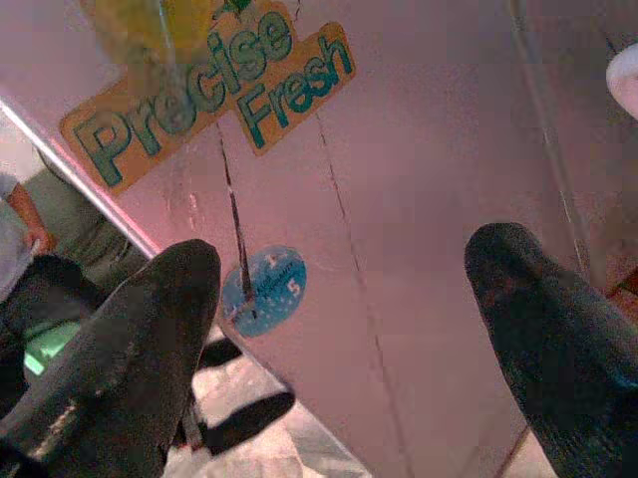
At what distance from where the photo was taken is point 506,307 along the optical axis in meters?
0.082

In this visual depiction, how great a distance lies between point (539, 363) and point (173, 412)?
0.065m

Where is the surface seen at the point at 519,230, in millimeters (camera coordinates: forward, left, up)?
(91, -45, 0)

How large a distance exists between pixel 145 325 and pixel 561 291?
7.0cm

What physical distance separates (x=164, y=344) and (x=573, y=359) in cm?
6.5

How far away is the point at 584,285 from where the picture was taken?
0.070 m

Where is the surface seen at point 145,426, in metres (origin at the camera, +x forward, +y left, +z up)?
(0.063, 0.027, -0.030)

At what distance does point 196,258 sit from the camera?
94mm

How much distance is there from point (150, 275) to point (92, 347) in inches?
0.79

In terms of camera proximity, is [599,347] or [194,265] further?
[194,265]

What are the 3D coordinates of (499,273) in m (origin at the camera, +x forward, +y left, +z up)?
(0.087, -0.038, -0.009)

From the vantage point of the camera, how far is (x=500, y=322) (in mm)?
85

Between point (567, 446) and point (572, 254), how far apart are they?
58.8cm

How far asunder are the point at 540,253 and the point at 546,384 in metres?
0.025

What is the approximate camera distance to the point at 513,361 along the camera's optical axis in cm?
8.0

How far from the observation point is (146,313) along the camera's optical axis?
0.067m

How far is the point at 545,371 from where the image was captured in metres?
0.069

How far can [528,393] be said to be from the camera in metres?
0.075

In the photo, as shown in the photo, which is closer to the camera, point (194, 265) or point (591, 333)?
point (591, 333)

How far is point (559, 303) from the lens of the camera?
68 mm
